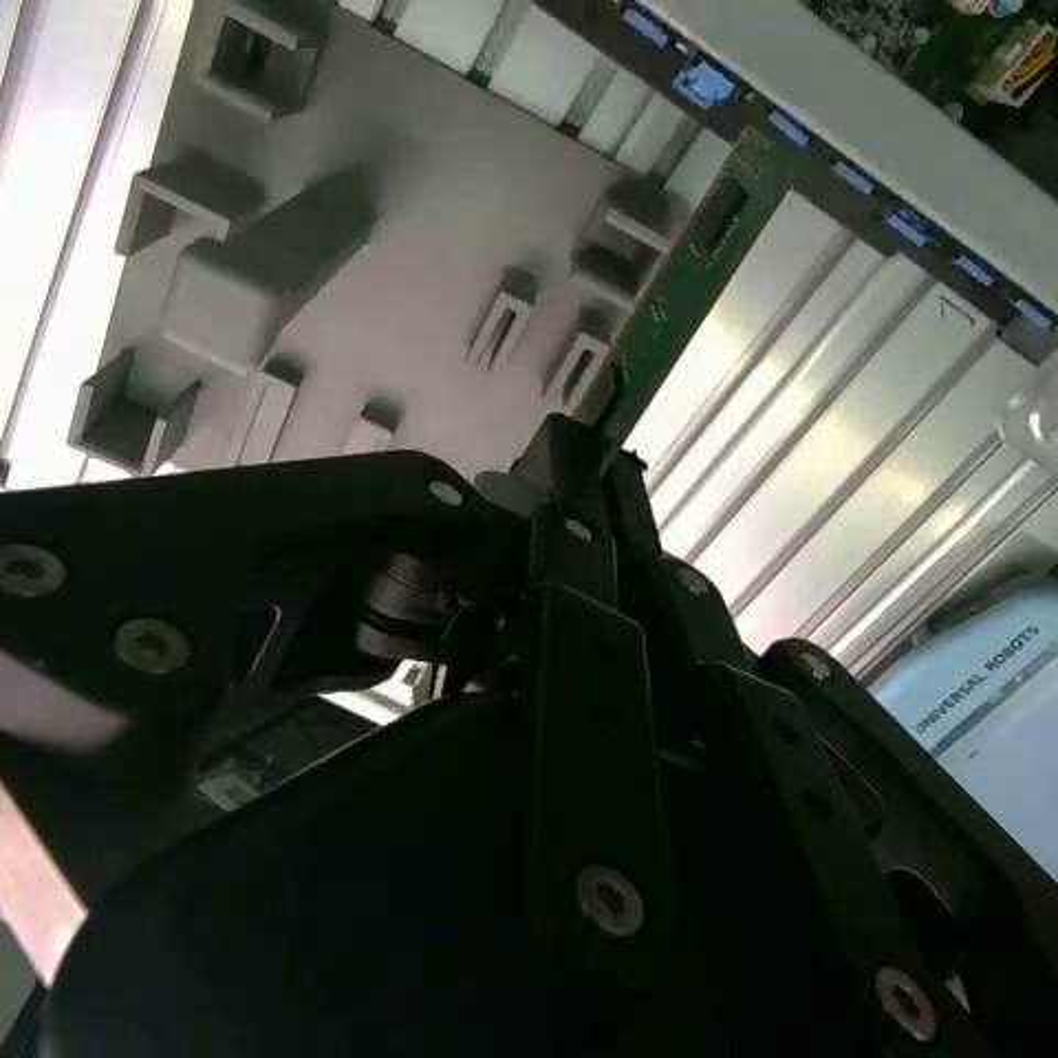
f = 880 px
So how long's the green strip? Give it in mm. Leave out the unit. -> 61
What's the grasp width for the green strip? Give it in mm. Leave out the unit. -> 12
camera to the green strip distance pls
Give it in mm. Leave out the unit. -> 160
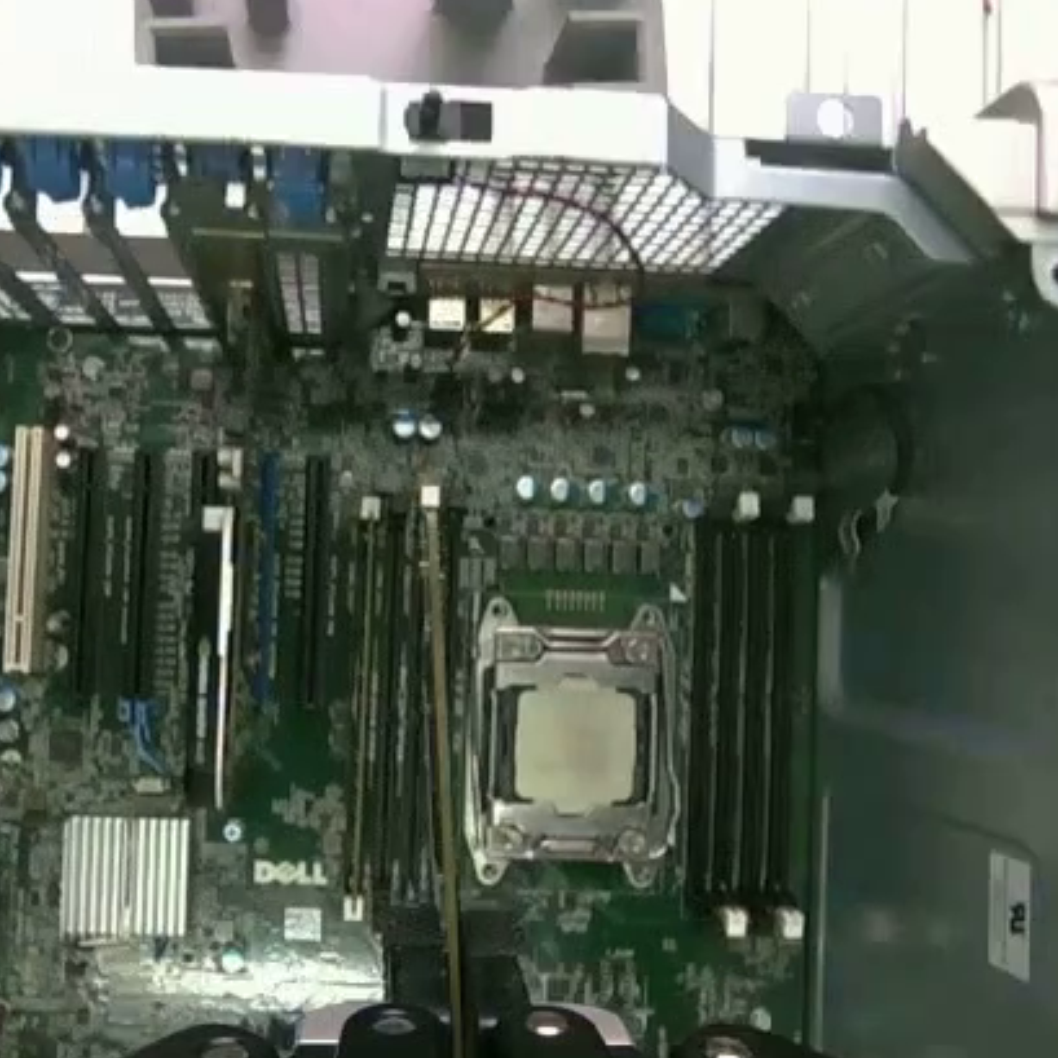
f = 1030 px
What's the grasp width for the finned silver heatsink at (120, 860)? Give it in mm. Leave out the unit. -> 43
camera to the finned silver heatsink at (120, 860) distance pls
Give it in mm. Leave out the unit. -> 359
